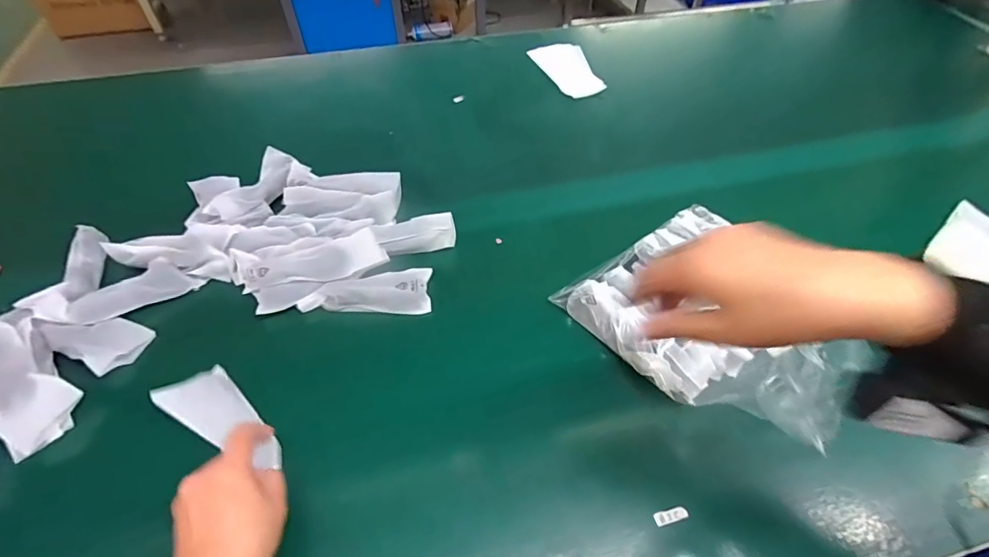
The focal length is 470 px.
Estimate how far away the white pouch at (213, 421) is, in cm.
43.0
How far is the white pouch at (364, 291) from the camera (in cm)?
53.5
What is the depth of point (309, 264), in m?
0.526
